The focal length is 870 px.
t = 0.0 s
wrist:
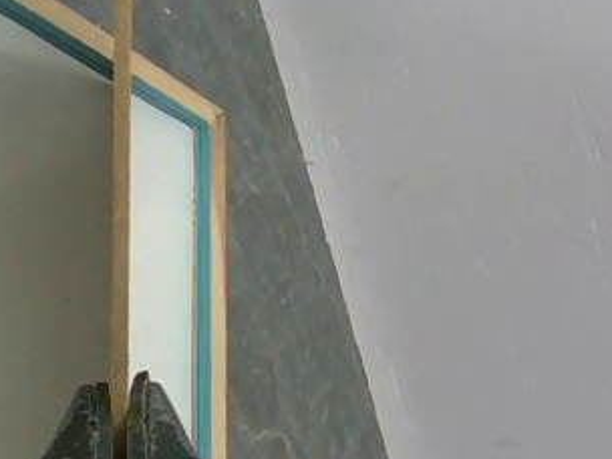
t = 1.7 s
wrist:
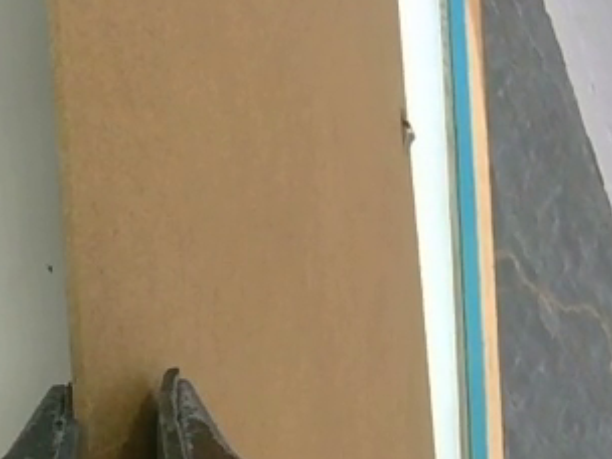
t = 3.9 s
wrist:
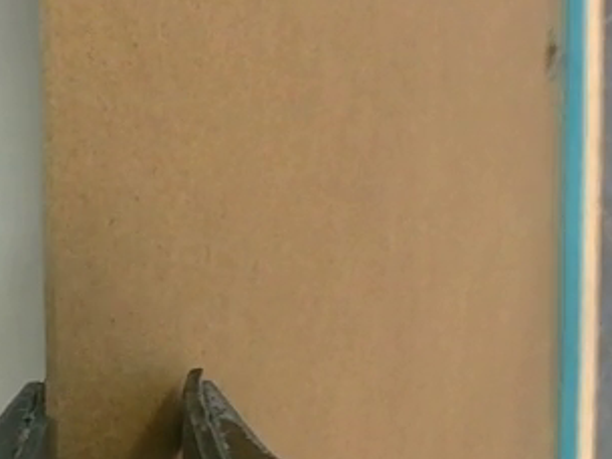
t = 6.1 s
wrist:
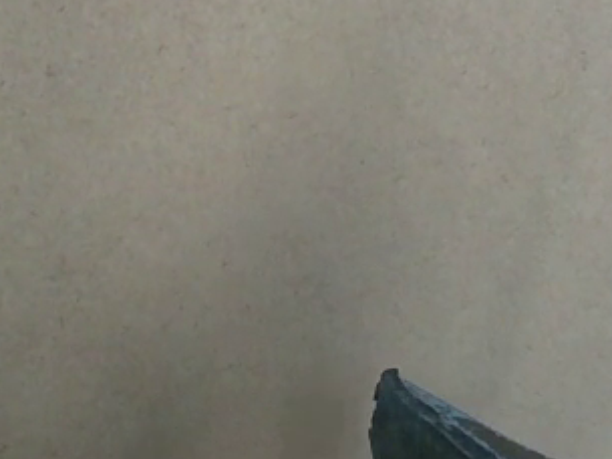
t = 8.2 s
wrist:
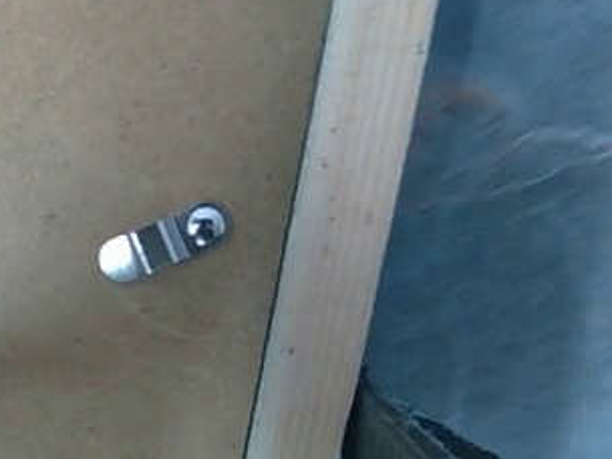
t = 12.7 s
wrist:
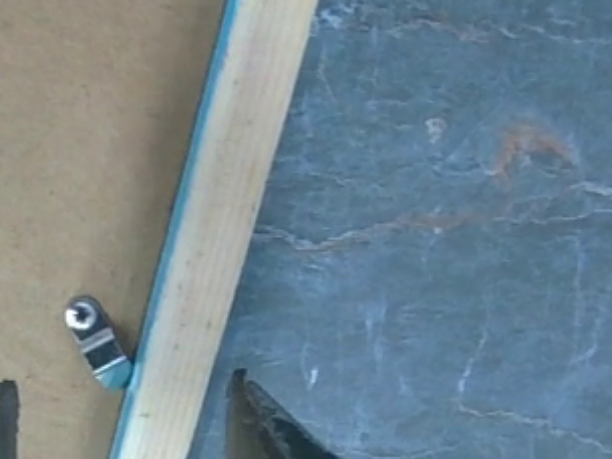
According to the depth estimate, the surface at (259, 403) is 126 millimetres from the camera.
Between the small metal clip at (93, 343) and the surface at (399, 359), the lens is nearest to the small metal clip at (93, 343).
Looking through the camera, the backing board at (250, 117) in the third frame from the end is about 208 millimetres away.
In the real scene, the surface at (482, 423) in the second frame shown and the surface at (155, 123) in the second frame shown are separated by 293 millimetres, point to point.
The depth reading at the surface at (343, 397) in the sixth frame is 207 millimetres.
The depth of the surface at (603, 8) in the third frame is 444 millimetres.
